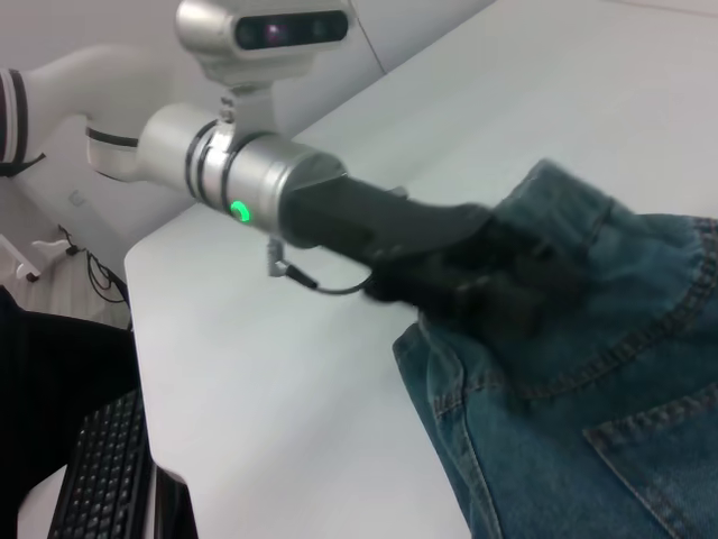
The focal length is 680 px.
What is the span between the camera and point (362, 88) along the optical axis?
2.872 ft

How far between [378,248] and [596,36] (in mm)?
453

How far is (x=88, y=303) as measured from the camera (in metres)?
2.590

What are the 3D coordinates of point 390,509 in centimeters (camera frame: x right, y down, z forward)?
(1.3, 12.9, 36.9)

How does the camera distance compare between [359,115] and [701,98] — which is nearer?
[701,98]

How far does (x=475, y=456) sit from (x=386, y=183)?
13.57 inches

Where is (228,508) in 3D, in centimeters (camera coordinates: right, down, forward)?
(-8.6, 14.9, 42.9)

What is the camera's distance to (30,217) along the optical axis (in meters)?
3.115

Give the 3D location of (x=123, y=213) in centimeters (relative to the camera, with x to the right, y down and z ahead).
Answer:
(-29.5, -6.9, 83.2)

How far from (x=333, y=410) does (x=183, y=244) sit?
15.14 inches

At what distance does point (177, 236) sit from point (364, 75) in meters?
0.311

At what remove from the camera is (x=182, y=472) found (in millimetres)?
475

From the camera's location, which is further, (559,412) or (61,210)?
(61,210)

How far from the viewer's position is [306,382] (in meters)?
0.482

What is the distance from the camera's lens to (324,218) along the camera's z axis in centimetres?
34.5

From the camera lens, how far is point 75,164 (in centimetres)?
78.8

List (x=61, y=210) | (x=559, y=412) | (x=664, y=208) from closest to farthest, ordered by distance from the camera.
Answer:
(x=559, y=412) → (x=664, y=208) → (x=61, y=210)

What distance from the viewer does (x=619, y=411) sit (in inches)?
13.54

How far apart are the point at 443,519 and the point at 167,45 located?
0.624 meters

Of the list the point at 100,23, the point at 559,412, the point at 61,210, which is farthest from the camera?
the point at 61,210

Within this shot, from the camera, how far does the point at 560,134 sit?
565 millimetres

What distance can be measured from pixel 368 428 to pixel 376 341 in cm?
7.5

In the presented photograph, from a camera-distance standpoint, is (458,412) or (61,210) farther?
(61,210)
